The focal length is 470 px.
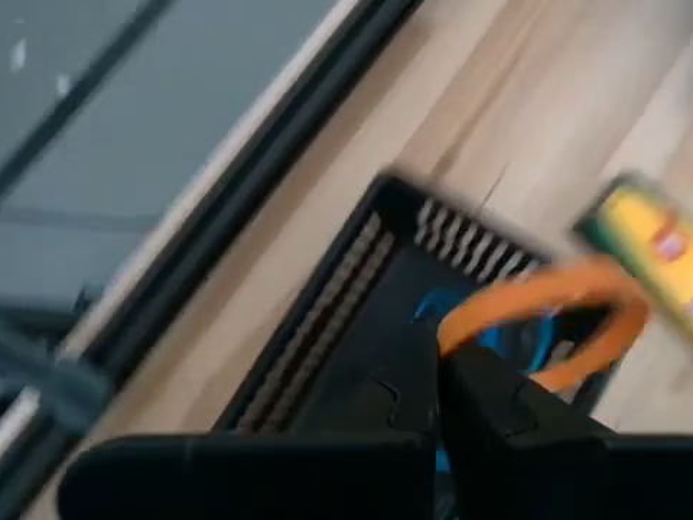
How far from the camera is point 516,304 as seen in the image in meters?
0.09

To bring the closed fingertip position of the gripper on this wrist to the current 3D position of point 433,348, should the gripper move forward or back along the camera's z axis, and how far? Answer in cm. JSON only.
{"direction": "back", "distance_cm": 2.1}

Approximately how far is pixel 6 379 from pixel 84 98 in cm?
122.2

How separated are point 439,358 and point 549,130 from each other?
19.0cm

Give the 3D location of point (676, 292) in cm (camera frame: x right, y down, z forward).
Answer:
(14.6, 1.4, 19.1)

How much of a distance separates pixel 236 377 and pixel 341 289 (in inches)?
3.05

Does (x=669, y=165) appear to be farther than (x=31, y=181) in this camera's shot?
No

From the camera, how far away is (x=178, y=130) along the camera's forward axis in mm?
1161

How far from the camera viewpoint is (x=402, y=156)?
9.59 inches

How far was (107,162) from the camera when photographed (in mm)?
1180

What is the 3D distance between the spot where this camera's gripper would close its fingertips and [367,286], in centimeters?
11.7

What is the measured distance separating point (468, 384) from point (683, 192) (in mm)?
208

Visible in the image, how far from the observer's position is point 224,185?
23.8 cm

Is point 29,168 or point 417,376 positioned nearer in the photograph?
point 417,376

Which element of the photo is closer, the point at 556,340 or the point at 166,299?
the point at 556,340

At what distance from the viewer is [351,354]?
22.5 cm

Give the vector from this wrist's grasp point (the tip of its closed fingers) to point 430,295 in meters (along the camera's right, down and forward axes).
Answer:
(0.020, -0.003, 0.115)

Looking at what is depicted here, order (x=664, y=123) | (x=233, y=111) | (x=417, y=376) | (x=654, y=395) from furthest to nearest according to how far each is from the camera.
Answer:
(x=233, y=111) → (x=664, y=123) → (x=654, y=395) → (x=417, y=376)

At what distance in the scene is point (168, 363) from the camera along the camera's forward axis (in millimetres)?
245

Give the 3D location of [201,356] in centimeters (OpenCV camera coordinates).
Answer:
(-7.2, 4.8, 24.3)

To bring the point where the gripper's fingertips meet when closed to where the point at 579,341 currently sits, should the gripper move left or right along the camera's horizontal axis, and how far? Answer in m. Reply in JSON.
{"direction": "right", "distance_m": 0.080}

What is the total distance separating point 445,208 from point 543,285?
0.310ft

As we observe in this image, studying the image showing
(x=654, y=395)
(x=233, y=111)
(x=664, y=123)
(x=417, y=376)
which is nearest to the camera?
(x=417, y=376)

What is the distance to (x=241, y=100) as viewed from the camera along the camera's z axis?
114.3 centimetres

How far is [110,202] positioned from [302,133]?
3.471ft

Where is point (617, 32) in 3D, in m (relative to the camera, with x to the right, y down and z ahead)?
(0.144, -0.121, 0.235)

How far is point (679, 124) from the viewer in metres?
0.22
